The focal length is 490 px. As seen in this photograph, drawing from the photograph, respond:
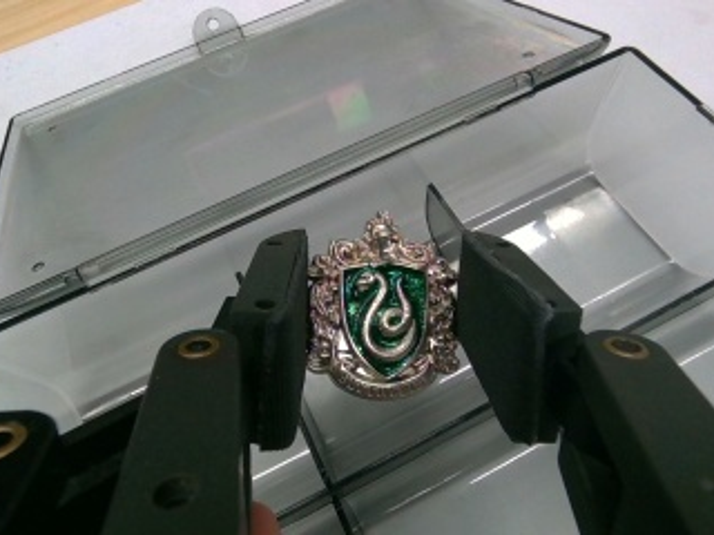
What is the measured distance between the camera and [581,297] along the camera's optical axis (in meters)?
0.144

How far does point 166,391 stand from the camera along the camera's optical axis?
62 mm

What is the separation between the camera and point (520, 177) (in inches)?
6.41

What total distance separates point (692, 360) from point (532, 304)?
0.089 metres

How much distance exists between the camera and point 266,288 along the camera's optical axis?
0.275 feet

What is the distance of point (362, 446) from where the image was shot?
0.128 meters

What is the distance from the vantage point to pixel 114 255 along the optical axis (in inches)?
4.43

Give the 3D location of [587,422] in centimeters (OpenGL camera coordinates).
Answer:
(3.3, -2.2, -6.9)

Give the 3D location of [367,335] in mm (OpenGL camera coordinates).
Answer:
(2, -13, -95)

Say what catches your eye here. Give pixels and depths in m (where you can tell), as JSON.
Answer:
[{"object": "smoky clear plastic compartment box", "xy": [648, 168]}, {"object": "silver crest badge", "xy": [384, 306], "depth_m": 0.099}]

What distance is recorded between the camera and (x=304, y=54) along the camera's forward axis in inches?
8.03

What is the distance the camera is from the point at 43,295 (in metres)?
0.111

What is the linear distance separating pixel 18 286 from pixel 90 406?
0.138 ft

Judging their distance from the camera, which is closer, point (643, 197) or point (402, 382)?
point (402, 382)

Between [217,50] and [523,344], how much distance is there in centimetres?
19.2

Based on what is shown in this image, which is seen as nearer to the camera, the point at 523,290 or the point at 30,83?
the point at 523,290

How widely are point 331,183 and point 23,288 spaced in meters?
0.079

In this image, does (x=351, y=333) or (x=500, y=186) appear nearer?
(x=351, y=333)
